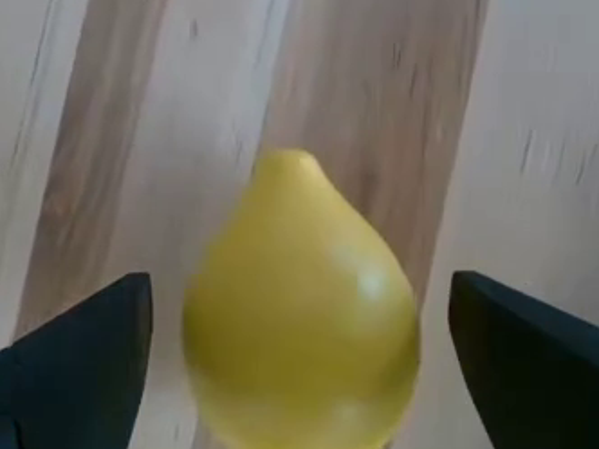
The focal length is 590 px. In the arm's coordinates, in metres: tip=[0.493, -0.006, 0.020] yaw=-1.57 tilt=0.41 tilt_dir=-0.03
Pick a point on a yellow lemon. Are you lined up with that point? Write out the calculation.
Yellow lemon: pixel (300, 327)
Going straight down, the gripper lands at: (303, 295)
Offset right in the picture ≈ -0.002 m
Offset up in the picture ≈ -0.003 m
Picture right, in the arm's axes = (cos(yaw), sin(yaw)) = (cos(-1.57), sin(-1.57)) = (0.001, -1.000)
Picture up, in the arm's axes = (-sin(yaw), cos(yaw)) = (1.000, 0.001)
Move = offset right × picture right + offset up × picture up = -0.002 × (0.001, -1.000) + (-0.003) × (1.000, 0.001) = (-0.003, 0.002) m
New position = tip + move = (0.493, -0.006) + (-0.003, 0.002) = (0.490, -0.004) m
Distance to move = √((-0.003)² + 0.002²) = 0.004 m
Lined up (within 0.02 m)? 0.004 < 0.02, so yes
